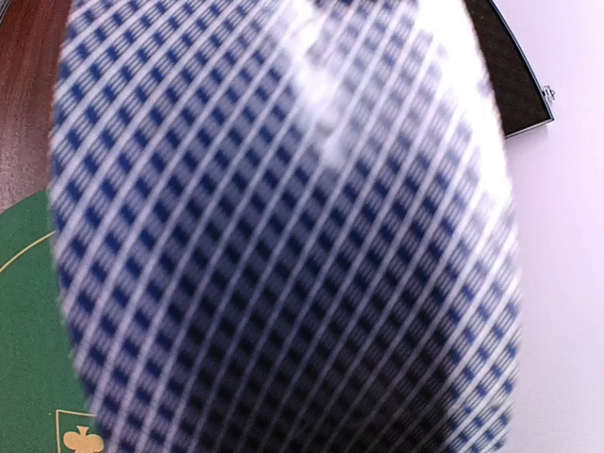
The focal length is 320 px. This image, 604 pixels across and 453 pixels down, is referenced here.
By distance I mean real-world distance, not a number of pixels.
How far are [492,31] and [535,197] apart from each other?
0.289 meters

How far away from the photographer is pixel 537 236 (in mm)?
442

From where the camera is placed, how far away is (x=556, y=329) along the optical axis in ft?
1.324

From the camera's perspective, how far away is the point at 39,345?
166 mm

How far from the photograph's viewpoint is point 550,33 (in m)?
0.379

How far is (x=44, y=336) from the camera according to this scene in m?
0.171

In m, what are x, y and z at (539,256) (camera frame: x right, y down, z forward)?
(0.392, 0.054, 0.439)

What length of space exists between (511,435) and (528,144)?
544 mm

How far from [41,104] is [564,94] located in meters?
0.695

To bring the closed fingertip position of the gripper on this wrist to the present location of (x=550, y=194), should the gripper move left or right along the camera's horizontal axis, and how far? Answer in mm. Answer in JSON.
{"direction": "right", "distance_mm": 402}

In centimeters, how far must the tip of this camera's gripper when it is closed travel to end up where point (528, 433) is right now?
62.4

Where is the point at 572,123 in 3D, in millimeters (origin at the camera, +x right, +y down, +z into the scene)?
(435, -165, 379)

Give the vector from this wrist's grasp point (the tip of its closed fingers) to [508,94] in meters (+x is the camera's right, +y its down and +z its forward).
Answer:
(0.324, -0.263, 0.325)

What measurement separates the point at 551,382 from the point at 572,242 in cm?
24.7

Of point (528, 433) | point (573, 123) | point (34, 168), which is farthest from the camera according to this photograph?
point (528, 433)

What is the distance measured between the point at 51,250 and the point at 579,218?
0.657 meters

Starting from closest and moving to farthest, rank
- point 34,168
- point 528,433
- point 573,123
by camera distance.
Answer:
point 34,168
point 573,123
point 528,433

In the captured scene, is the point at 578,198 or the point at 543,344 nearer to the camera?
the point at 578,198

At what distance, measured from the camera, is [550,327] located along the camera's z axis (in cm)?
41.2

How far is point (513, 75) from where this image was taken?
1.322 ft

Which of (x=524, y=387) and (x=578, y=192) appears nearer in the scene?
(x=578, y=192)

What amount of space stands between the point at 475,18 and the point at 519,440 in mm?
773

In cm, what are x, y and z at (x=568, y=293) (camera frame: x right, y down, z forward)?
(42.8, 11.2, 39.2)

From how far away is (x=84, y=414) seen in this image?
170 millimetres

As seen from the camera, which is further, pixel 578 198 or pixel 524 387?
pixel 524 387

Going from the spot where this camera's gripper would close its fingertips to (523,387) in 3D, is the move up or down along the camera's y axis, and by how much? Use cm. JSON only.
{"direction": "down", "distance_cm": 24.2}

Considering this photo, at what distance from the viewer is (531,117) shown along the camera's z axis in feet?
1.322
